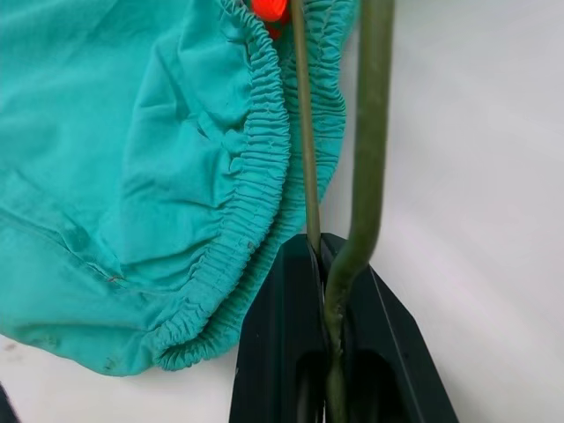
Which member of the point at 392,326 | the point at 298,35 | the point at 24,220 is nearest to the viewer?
the point at 392,326

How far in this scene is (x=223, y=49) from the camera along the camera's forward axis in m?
0.11

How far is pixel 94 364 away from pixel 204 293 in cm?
5.2

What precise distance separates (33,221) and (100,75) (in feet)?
0.22

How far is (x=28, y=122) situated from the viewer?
0.15 meters

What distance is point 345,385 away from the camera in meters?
0.06

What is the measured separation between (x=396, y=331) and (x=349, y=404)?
0.053 feet

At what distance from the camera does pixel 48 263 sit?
0.12 m

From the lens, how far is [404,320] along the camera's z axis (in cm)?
6.3

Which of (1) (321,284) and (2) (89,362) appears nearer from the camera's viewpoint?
(1) (321,284)

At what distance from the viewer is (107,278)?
11.3cm

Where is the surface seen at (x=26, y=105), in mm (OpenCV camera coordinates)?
(-110, -47, 150)

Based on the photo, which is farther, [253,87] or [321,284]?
[253,87]

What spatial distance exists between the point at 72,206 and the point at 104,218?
0.02 meters

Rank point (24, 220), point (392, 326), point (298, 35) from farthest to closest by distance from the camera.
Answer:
1. point (24, 220)
2. point (298, 35)
3. point (392, 326)

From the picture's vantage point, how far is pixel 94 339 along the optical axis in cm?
11.1

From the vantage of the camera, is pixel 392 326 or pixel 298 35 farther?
pixel 298 35

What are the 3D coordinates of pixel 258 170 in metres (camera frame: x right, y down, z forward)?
(-0.006, -0.013, 0.105)

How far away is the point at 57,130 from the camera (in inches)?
5.71

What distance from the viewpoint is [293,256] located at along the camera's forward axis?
0.254 ft

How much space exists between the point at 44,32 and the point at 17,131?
0.05m

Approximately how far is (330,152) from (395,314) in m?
0.06

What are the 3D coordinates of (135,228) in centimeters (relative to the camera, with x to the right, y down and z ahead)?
(-4.5, 0.5, 11.1)
